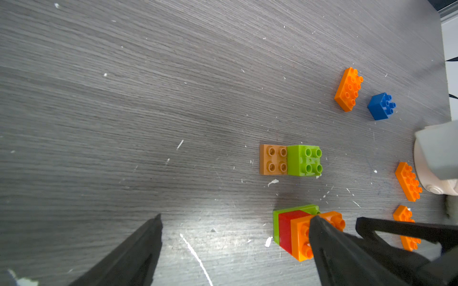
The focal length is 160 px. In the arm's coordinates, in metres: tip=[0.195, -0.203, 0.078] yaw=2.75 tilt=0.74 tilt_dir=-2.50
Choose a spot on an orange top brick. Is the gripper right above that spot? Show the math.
Orange top brick: pixel (299, 237)
Spot straight below the gripper: (203, 203)
Error right in the picture: about 0.081 m
Error up in the picture: about -0.028 m
Picture right, in the arm's axes = (cos(yaw), sin(yaw)) = (cos(2.75), sin(2.75)) = (-0.924, 0.382)
Picture up, in the arm's axes = (-sin(yaw), cos(yaw)) = (-0.382, -0.924)
Move = error right * picture right + error up * picture up = 0.081 * (-0.924, 0.382) + (-0.028) * (-0.382, -0.924) = (-0.064, 0.057) m
Goal = tip + move = (0.195, -0.203) + (-0.064, 0.057) = (0.131, -0.146) m
Length of the move = sqrt((-0.064)^2 + 0.057^2) = 0.086 m
Lined up (within 0.02 m)? 0.086 >= 0.02, so no
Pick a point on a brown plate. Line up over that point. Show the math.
Brown plate: pixel (272, 159)
Spot straight below the gripper: (203, 203)
Error right in the picture: about 0.075 m
Error up in the picture: about 0.041 m
Picture right, in the arm's axes = (cos(yaw), sin(yaw)) = (cos(2.75), sin(2.75)) = (-0.924, 0.382)
Picture up, in the arm's axes = (-sin(yaw), cos(yaw)) = (-0.382, -0.924)
Move = error right * picture right + error up * picture up = 0.075 * (-0.924, 0.382) + 0.041 * (-0.382, -0.924) = (-0.085, -0.009) m
Goal = tip + move = (0.195, -0.203) + (-0.085, -0.009) = (0.110, -0.212) m
Length of the move = sqrt((-0.085)^2 + (-0.009)^2) = 0.085 m
Lined up already (within 0.02 m)? 0.085 >= 0.02, so no
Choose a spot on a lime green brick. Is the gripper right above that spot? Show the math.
Lime green brick: pixel (304, 161)
Spot straight below the gripper: (203, 203)
Error right in the picture: about 0.102 m
Error up in the picture: about 0.039 m
Picture right, in the arm's axes = (cos(yaw), sin(yaw)) = (cos(2.75), sin(2.75)) = (-0.924, 0.382)
Picture up, in the arm's axes = (-sin(yaw), cos(yaw)) = (-0.382, -0.924)
Move = error right * picture right + error up * picture up = 0.102 * (-0.924, 0.382) + 0.039 * (-0.382, -0.924) = (-0.109, 0.003) m
Goal = tip + move = (0.195, -0.203) + (-0.109, 0.003) = (0.086, -0.200) m
Length of the move = sqrt((-0.109)^2 + 0.003^2) = 0.109 m
Lined up (within 0.02 m)? 0.109 >= 0.02, so no
